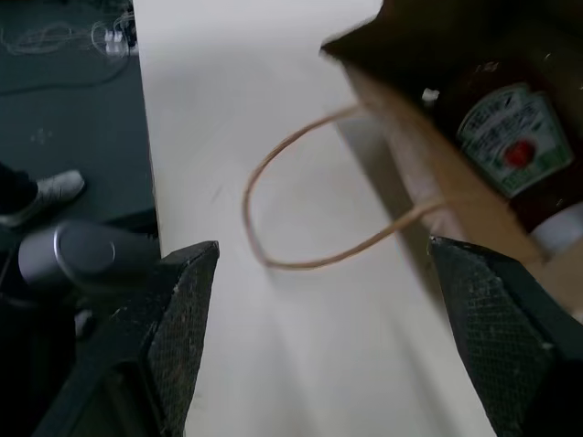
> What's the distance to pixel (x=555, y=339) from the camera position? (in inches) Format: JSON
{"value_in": 2.3}
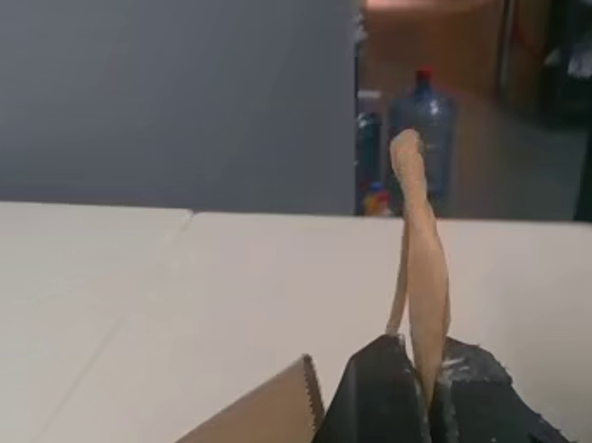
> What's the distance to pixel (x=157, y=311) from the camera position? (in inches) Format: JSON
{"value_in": 20.7}
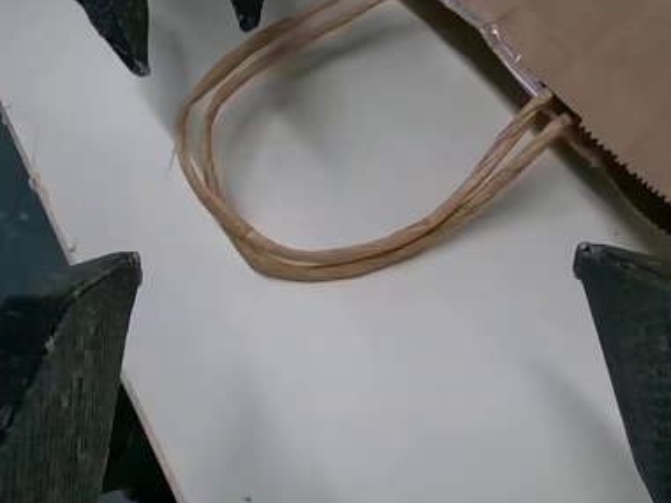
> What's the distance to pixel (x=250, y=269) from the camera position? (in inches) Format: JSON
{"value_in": 7.6}
